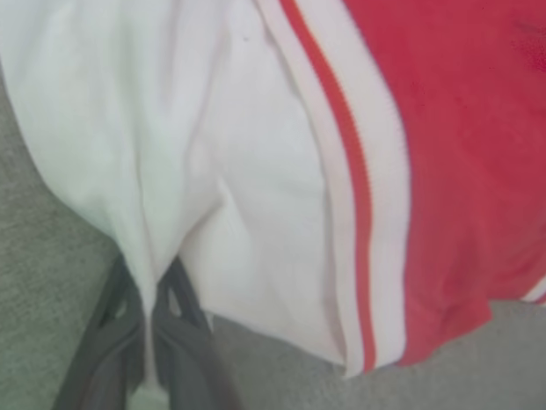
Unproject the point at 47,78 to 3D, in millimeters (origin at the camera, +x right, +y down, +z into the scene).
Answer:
(-44, -25, 79)

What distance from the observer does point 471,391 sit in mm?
145

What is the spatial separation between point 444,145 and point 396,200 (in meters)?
0.019

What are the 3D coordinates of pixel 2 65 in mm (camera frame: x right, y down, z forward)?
(-53, -28, 77)

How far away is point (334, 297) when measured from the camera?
111 mm

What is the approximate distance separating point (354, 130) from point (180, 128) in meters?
0.042

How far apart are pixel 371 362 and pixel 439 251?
0.110 feet

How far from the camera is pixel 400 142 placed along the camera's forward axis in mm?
113

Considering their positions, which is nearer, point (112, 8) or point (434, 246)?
point (112, 8)

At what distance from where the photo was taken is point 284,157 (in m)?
0.100

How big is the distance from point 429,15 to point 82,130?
0.090m

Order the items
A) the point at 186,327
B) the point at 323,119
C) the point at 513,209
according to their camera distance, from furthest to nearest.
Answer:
the point at 513,209
the point at 323,119
the point at 186,327

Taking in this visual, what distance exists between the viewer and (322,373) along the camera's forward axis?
118 mm

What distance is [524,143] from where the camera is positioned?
132mm

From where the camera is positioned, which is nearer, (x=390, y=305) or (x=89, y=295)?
(x=89, y=295)

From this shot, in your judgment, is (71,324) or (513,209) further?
(513,209)

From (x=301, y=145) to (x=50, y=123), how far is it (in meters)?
0.054

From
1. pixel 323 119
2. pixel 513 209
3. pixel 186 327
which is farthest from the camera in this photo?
pixel 513 209

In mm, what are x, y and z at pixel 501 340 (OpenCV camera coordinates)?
(69, 42, 149)

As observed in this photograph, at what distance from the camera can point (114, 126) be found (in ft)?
0.272

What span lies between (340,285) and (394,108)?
0.044 m

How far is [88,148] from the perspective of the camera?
8.2 cm

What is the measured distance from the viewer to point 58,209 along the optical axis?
0.271 ft
